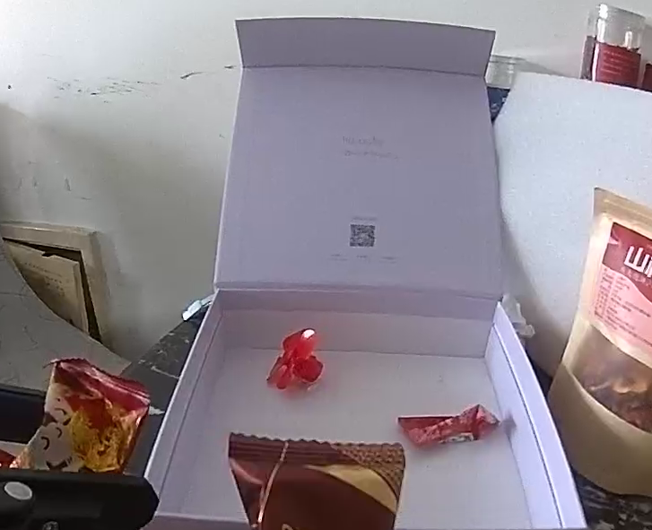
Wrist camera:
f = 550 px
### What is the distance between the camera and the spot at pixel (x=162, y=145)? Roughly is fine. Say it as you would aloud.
Eighty centimetres.

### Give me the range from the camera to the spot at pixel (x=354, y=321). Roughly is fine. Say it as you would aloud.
Forty-three centimetres.

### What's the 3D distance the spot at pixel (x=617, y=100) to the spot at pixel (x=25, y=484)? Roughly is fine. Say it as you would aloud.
Forty-two centimetres.

